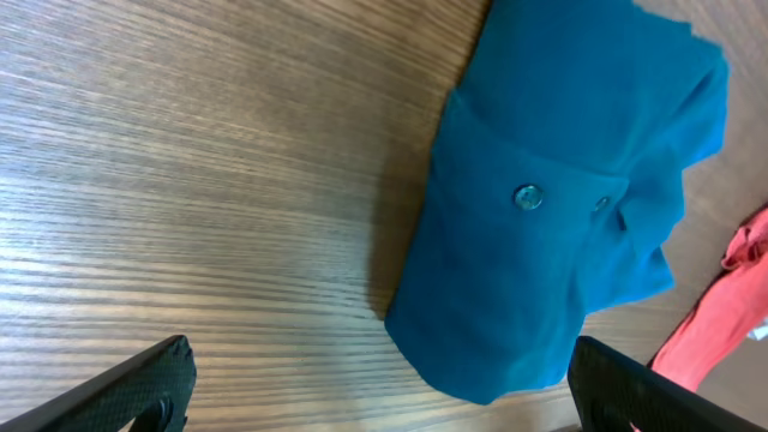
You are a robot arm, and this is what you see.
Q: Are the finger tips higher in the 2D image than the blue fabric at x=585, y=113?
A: no
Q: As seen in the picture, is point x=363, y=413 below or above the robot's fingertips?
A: below
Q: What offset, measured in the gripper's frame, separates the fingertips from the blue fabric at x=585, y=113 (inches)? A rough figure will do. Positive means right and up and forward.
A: +3, +2, +4
